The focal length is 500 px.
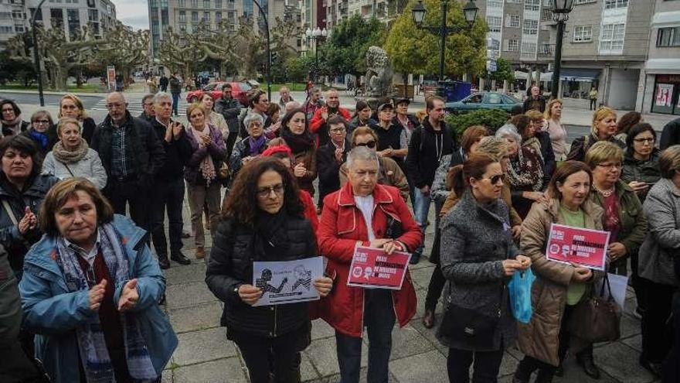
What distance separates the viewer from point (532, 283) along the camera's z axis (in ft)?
11.4

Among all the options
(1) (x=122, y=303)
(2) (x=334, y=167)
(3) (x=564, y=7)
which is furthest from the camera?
(3) (x=564, y=7)

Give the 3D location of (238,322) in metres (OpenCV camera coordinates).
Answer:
(-0.60, 0.77, 2.95)

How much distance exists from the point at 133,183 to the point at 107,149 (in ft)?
1.55

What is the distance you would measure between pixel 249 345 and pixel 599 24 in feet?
151

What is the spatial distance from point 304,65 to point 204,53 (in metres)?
12.2

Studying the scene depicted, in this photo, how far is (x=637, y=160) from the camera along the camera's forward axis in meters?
4.96

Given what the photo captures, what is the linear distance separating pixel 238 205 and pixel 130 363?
40.2 inches

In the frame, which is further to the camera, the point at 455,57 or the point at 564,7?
the point at 455,57

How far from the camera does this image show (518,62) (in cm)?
5950

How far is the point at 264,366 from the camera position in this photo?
10.2ft

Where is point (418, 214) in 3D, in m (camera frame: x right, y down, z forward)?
(1.03, 0.30, 6.55)

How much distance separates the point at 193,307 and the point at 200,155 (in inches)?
76.4

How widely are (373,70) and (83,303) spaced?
36.6 m

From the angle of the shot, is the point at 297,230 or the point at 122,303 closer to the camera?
the point at 122,303

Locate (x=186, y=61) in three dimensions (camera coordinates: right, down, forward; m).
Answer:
(-18.27, -15.46, 59.31)

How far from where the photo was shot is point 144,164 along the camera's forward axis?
18.5 ft

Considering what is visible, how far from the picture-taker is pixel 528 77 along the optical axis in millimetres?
53250

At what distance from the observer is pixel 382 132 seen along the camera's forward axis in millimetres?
7039

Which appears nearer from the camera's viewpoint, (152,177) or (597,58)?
(152,177)

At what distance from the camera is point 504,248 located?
10.4 feet

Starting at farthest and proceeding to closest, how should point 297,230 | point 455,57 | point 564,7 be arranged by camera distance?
point 455,57 > point 564,7 > point 297,230

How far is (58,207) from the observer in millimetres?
2580
